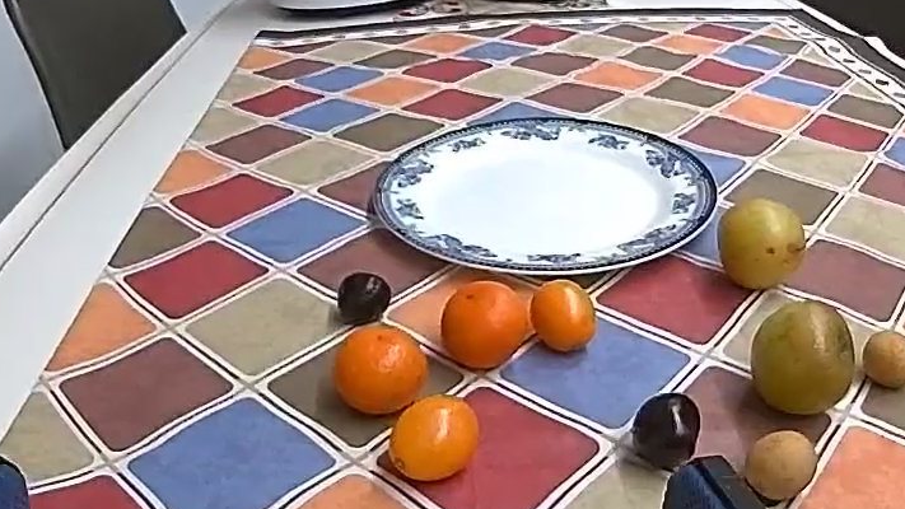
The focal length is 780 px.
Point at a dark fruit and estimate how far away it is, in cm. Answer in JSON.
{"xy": [358, 298], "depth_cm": 39.0}
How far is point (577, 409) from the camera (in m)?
0.323
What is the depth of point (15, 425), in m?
0.349
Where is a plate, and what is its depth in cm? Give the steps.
Pixel: (528, 195)
Endpoints: (374, 195), (715, 195)
Span in the image = 715 − 374 = 341 px
Actual span ≈ 21.6 cm
Depth = focal length × actual span ÷ span in the image = 780 × 21.6 ÷ 341 = 49.4 cm
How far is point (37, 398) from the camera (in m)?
0.368
